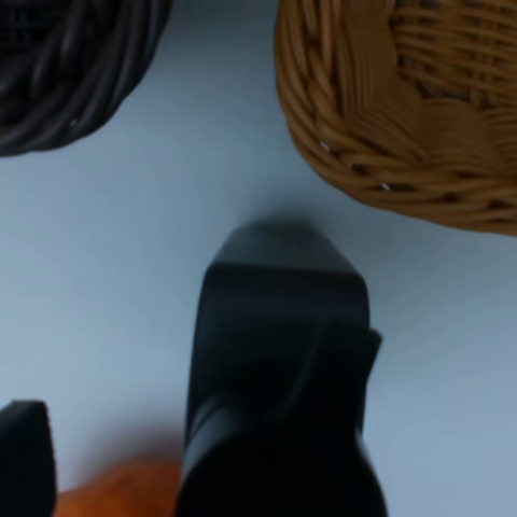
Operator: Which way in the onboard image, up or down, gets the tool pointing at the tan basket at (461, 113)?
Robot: Up
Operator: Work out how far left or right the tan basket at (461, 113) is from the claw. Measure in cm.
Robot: Right 5.5 centimetres
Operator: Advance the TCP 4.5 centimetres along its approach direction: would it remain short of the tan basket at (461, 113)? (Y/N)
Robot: Y
